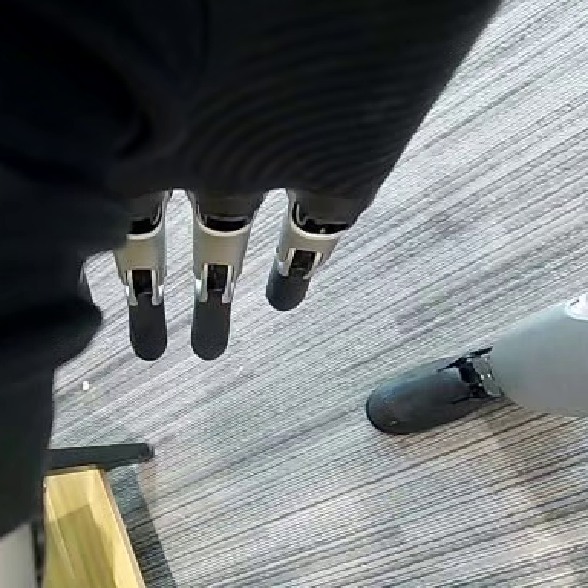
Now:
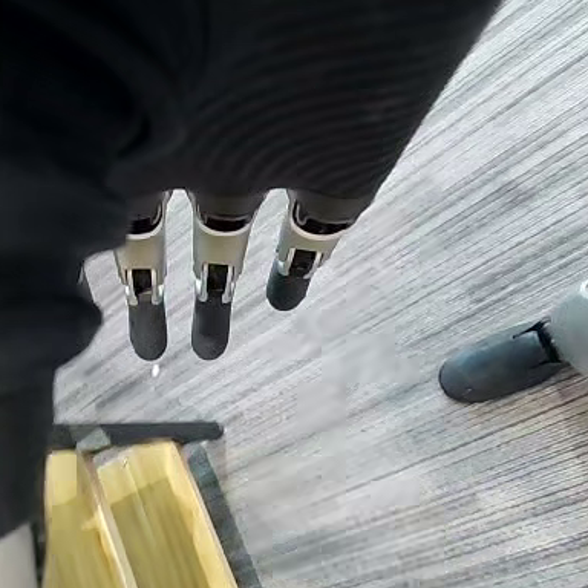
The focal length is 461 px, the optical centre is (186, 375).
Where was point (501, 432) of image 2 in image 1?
[424, 464]
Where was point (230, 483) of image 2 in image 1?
[158, 508]
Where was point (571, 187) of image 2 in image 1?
[500, 222]
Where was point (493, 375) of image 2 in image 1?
[417, 408]
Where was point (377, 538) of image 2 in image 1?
[303, 569]
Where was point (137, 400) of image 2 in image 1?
[65, 416]
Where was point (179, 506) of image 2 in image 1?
[100, 535]
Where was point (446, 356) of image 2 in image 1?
[374, 385]
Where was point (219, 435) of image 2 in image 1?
[149, 458]
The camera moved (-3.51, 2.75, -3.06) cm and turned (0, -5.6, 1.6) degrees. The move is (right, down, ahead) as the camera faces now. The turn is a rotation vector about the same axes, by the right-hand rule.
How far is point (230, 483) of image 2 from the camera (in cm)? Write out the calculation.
Same point in image 1: (158, 508)
Lens distortion: small
With the camera's turn undone = (158, 508) rotated by (0, 5.6, -1.6) degrees = (207, 508)
Parallax in y = 508 - 483 = 25 px
Pixels from centre = 508 - 375 = 133 px
Depth = (focal length * move down - pixels from centre * move ahead) / parallax = (461 * 2.75 - 133 * (-3.06)) / 25 = (1267.75 - (-406.98)) / 25 = 1674.73 / 25 = 67.0 cm
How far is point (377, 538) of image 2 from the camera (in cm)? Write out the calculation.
Same point in image 1: (303, 569)
Lens distortion: small
With the camera's turn undone = (303, 569) rotated by (0, 5.6, -1.6) degrees = (358, 571)
Parallax in y = 571 - 538 = 33 px
Pixels from centre = 571 - 375 = 196 px
Depth = (focal length * move down - pixels from centre * move ahead) / parallax = (461 * 2.75 - 196 * (-3.06)) / 33 = (1267.75 - (-599.76)) / 33 = 1867.51 / 33 = 56.6 cm
